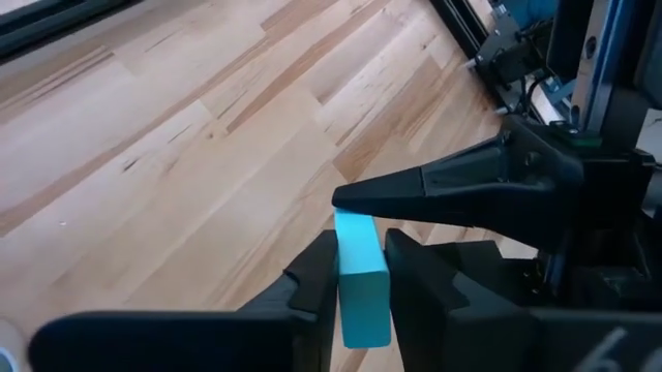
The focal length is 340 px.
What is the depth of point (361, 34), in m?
0.448
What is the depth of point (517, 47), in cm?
55.4
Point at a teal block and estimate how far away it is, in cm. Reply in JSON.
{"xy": [361, 271], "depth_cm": 9.2}
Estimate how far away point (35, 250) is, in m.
0.231
